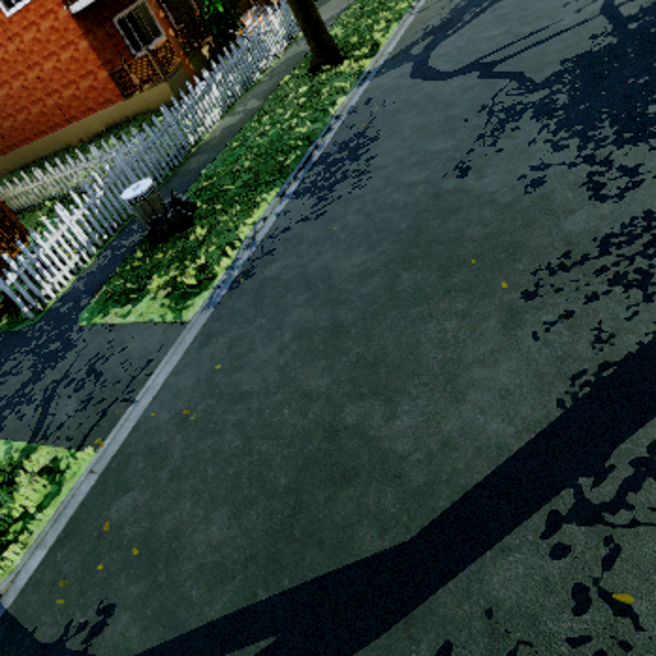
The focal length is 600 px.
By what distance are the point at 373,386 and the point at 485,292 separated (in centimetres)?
148

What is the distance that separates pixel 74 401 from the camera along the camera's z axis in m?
7.86

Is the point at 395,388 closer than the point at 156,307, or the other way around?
the point at 395,388

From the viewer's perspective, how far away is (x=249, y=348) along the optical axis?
23.4 feet

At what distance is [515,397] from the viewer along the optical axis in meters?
4.97

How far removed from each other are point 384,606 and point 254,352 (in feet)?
11.7

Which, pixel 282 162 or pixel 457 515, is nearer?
pixel 457 515

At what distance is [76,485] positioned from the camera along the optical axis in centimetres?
655

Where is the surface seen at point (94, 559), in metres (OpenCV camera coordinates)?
(-2.25, 2.23, 5.52)

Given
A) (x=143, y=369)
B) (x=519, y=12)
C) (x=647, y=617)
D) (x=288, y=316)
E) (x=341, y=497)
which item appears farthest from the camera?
(x=519, y=12)

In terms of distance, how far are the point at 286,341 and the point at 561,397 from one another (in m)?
3.12

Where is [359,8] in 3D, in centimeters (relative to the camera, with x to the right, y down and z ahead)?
(82, -916, 1771)

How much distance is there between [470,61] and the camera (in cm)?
1101

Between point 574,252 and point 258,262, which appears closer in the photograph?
point 574,252

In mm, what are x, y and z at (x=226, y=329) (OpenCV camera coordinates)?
(-1344, 34, 7693)

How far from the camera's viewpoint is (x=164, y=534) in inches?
212

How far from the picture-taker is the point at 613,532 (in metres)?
3.88

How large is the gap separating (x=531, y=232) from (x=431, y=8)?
1058 centimetres

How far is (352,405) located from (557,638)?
2601 millimetres

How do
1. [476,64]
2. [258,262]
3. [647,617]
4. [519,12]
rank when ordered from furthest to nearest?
[519,12], [476,64], [258,262], [647,617]

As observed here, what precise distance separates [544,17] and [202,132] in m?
8.10

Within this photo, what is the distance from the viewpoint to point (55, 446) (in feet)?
23.8

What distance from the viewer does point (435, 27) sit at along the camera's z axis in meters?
13.5
